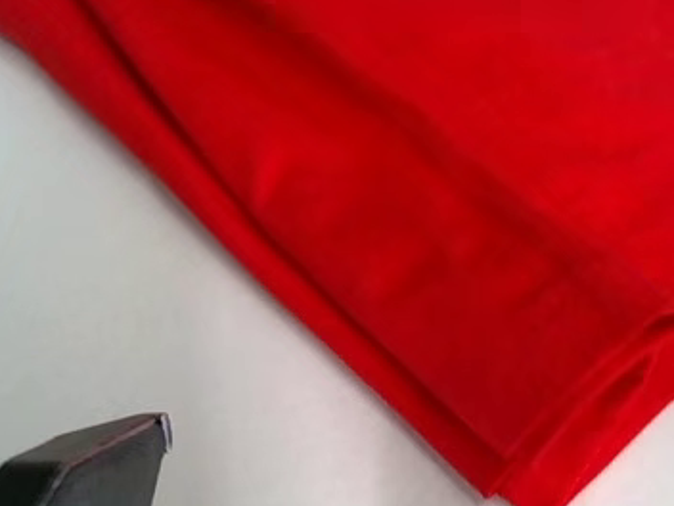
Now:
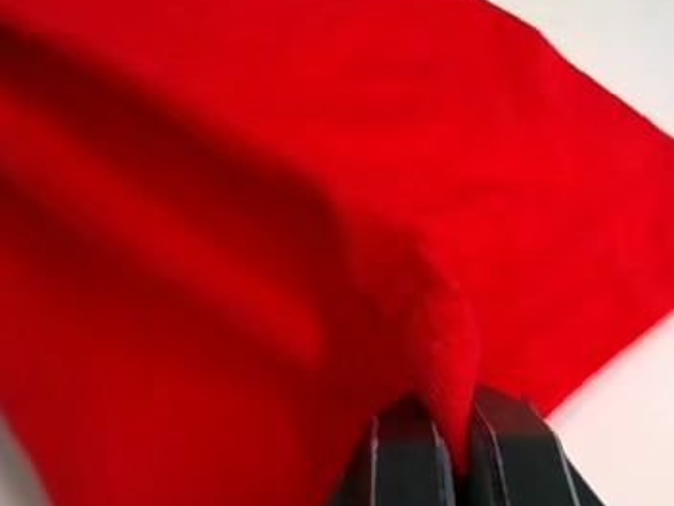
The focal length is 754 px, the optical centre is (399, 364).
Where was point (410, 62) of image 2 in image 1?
out of view
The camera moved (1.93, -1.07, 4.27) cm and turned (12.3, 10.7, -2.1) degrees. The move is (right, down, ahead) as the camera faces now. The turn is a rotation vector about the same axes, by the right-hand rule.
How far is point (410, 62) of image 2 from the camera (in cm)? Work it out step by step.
In image 1: out of view, so can't triangulate
Estimated depth ≈ 27.0 cm
